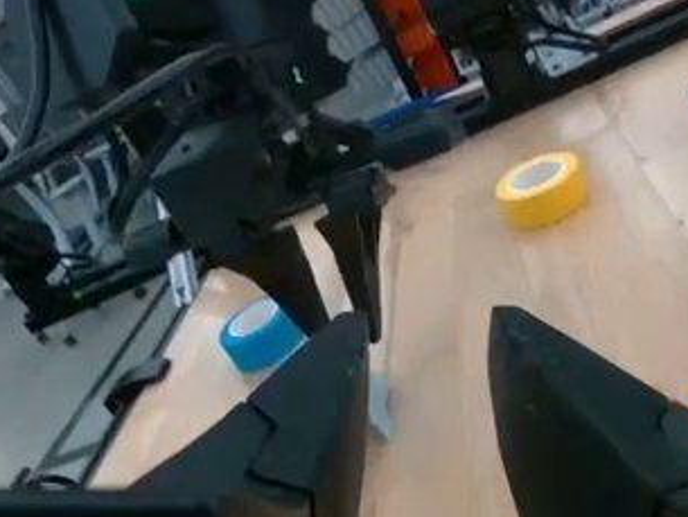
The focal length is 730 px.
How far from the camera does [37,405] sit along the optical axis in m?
3.003

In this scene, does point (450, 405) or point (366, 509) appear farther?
point (450, 405)

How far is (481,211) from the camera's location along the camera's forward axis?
1.859ft

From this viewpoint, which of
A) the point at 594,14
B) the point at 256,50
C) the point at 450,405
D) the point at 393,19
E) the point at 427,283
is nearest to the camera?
the point at 256,50

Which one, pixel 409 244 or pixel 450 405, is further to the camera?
pixel 409 244

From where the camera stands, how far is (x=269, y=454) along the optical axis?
0.064 m

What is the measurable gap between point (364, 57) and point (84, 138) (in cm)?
261.2

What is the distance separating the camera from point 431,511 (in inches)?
13.04

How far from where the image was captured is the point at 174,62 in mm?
298

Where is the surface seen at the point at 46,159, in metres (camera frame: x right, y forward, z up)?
(-0.115, 0.281, 0.039)

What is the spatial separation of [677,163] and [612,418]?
0.458 metres

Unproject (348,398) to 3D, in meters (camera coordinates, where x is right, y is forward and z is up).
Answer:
(0.000, 0.076, -0.014)

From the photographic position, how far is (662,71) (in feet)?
2.037

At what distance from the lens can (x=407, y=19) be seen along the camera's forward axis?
103.84 inches

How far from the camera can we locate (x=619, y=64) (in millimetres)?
670

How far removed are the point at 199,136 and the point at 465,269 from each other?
0.810ft

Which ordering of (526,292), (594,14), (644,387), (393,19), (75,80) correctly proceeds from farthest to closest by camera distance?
(393,19), (594,14), (526,292), (75,80), (644,387)

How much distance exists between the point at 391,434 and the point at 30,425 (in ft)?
9.274

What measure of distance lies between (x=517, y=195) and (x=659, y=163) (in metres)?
0.098

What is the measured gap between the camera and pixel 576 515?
0.075 meters

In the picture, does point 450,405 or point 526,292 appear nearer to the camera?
point 450,405

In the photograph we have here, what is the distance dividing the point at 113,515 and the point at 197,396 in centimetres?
52.3

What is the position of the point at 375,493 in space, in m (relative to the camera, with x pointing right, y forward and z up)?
(0.015, 0.361, -0.113)
